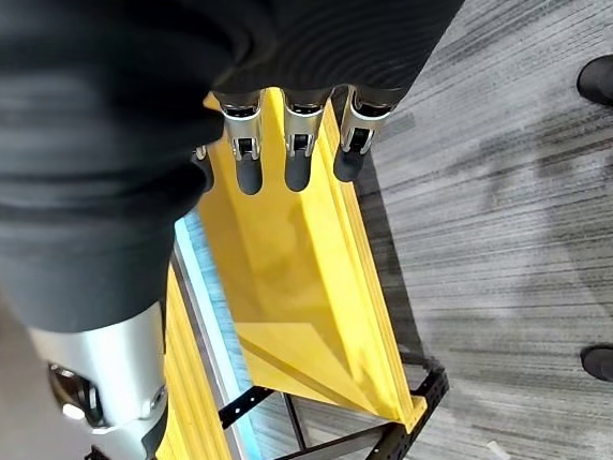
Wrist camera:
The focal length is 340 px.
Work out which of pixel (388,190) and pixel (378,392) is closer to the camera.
Pixel (378,392)

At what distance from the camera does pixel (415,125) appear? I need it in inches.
About 25.0 inches

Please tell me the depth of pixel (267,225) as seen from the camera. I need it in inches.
About 26.0 inches

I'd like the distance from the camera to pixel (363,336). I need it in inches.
About 22.8 inches

